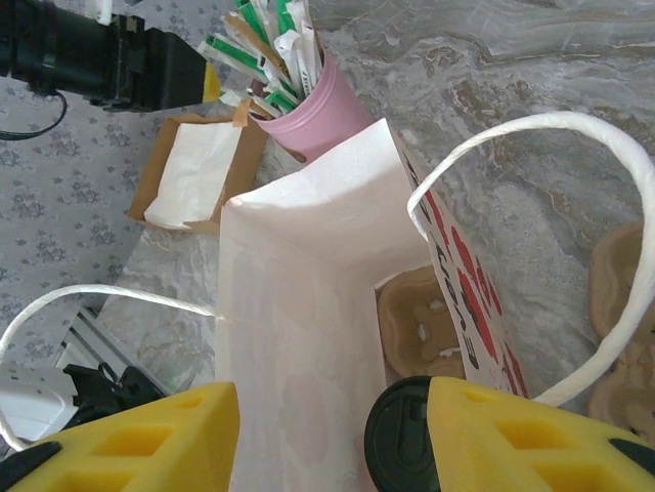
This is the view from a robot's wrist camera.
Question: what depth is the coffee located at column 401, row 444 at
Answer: Around 26.4 centimetres.

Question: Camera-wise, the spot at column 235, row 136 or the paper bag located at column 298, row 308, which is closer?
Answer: The paper bag located at column 298, row 308, by the look of it.

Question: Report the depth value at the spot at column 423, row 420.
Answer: Approximately 26.1 centimetres.

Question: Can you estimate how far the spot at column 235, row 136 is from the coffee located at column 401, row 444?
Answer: Somewhere around 54.6 centimetres.

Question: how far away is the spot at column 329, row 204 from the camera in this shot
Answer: Close to 25.3 centimetres.

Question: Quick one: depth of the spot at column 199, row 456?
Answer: Maybe 6.8 centimetres.

